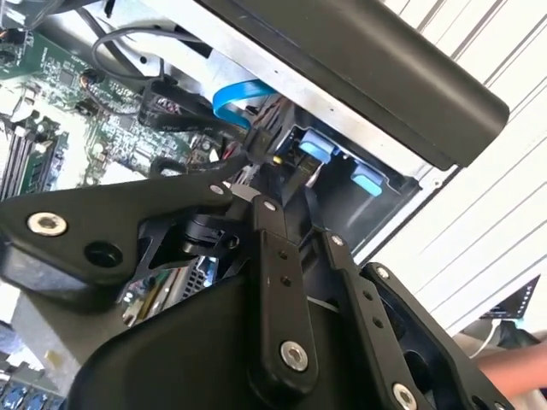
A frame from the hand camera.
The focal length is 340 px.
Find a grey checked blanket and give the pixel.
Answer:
I don't see any grey checked blanket in this image.
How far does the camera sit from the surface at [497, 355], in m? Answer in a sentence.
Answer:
Its depth is about 0.588 m.
